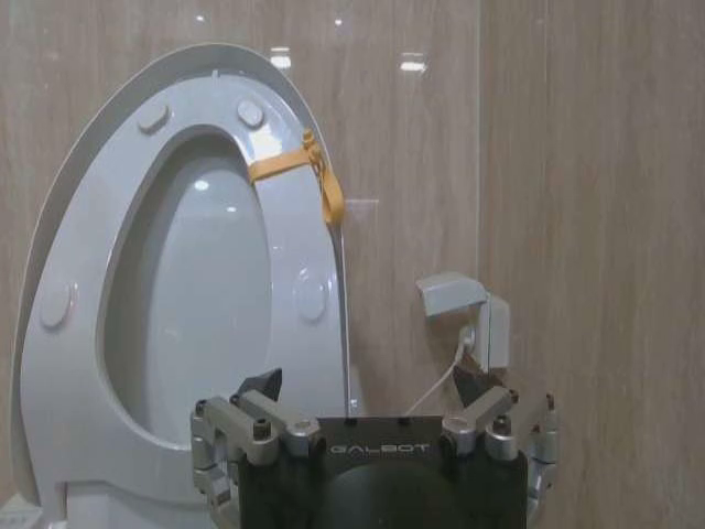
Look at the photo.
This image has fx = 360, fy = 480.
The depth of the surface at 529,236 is 56.7 cm.
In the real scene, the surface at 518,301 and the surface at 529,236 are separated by 8.5 cm, point to point.
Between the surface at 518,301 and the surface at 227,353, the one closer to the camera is the surface at 227,353.
